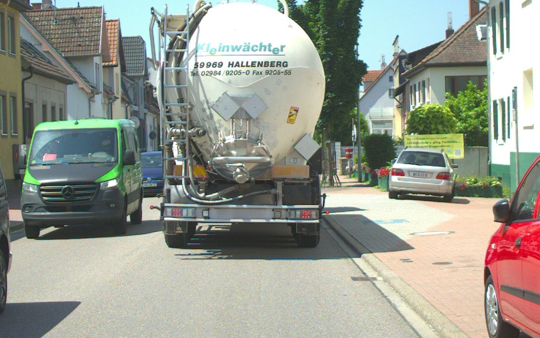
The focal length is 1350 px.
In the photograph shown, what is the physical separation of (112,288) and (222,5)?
596 cm

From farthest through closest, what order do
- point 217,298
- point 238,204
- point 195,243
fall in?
point 195,243
point 238,204
point 217,298

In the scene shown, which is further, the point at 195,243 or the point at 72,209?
the point at 72,209

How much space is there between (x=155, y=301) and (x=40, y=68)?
36.0 meters

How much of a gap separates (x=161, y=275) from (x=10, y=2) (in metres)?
29.6

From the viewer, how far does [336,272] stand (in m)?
17.7

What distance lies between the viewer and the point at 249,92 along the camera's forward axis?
1914 centimetres

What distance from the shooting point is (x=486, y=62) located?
75.8 metres

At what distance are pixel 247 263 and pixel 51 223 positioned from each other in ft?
26.9

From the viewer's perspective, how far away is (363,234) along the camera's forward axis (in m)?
25.0

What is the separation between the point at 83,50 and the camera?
69.9m

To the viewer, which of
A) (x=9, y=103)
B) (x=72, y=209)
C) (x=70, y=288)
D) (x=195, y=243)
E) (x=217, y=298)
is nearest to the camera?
(x=217, y=298)

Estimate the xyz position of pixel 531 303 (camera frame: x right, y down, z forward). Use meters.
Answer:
(1.68, 0.86, 8.76)

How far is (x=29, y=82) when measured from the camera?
48.1 m

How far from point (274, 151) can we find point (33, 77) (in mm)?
30649

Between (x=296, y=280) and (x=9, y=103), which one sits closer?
(x=296, y=280)

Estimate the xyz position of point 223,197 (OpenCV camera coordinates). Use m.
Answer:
(-0.67, 0.41, 19.40)

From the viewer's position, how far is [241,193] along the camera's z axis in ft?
63.9

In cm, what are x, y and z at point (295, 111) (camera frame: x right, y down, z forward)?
(36, -82, 1932)

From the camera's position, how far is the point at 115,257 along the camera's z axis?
20.4 meters

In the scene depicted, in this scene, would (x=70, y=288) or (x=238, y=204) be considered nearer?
(x=70, y=288)

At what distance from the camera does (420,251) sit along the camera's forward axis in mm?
20043

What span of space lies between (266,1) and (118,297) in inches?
285
